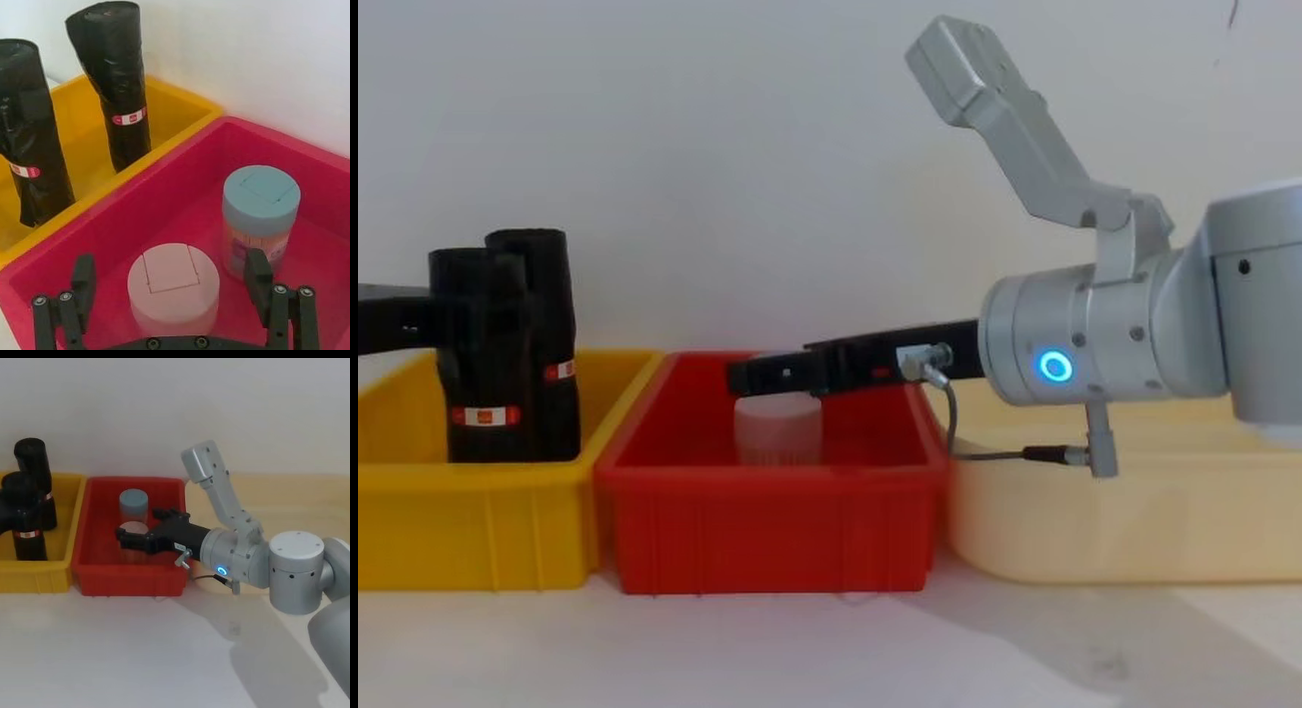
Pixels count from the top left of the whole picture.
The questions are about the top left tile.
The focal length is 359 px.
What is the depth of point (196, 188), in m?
0.33
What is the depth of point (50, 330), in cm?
13.5
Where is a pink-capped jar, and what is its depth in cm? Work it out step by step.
Position in the image: (172, 292)
Edge pixels: (128, 289), (219, 289)
Size in pixels = 219 - 128 = 91 px
Physical size ≈ 4.7 cm
Depth = focal length × physical size / size in pixels = 359 × 4.7 / 91 = 18.5 cm
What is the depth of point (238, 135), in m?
0.32
